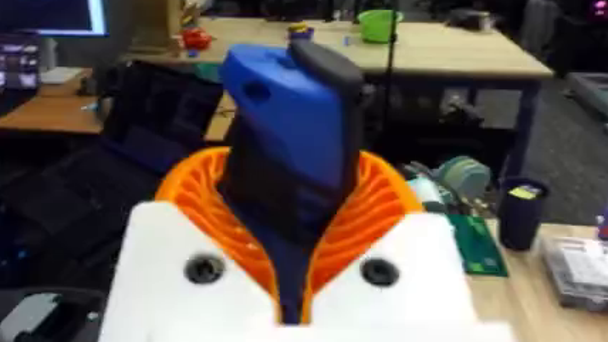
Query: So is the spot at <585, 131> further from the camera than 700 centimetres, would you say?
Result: no
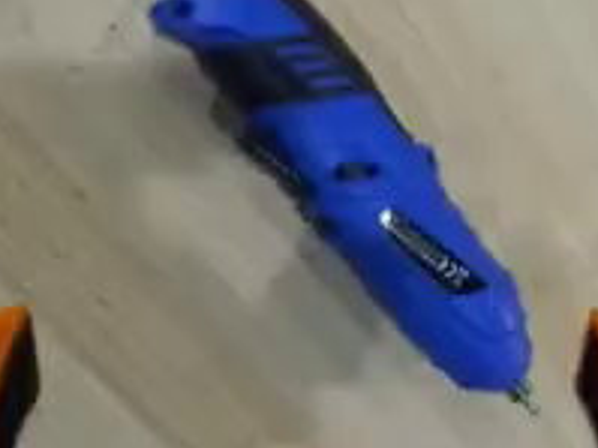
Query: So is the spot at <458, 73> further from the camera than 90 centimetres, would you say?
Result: no
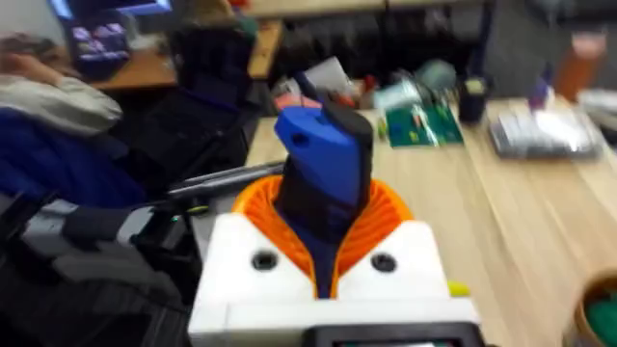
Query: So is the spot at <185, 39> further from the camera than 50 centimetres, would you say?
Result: yes
